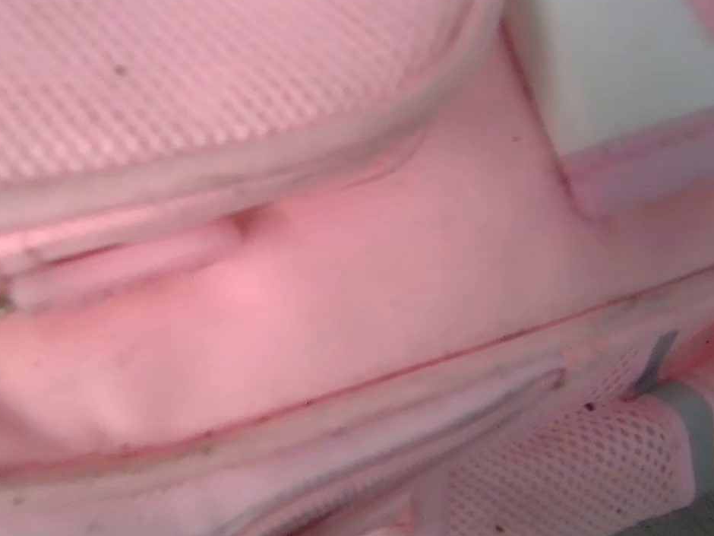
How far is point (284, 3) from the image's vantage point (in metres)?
0.061

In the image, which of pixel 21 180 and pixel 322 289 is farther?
pixel 322 289

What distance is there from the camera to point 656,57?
0.303 feet

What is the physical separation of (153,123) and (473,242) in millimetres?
50

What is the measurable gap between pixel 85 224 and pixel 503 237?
2.37 inches

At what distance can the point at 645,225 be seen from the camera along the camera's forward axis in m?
0.092

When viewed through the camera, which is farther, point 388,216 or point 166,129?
point 388,216

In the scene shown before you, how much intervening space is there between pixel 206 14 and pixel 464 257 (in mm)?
49

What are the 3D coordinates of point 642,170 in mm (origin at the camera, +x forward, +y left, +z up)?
(91, -42, 14)

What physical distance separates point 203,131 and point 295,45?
16 mm

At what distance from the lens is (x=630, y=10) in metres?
0.091

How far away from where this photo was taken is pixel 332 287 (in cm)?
7.3

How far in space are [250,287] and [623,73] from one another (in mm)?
66

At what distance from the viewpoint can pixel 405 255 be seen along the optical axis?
78mm

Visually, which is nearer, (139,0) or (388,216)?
(139,0)

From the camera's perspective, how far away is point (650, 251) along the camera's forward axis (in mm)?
93

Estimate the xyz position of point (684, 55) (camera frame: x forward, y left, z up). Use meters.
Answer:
(0.094, -0.050, 0.031)

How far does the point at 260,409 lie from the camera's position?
0.238ft

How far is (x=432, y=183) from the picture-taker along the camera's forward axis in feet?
0.255

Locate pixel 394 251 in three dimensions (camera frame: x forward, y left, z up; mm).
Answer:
(77, -4, 2)

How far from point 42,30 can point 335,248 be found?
0.143 ft
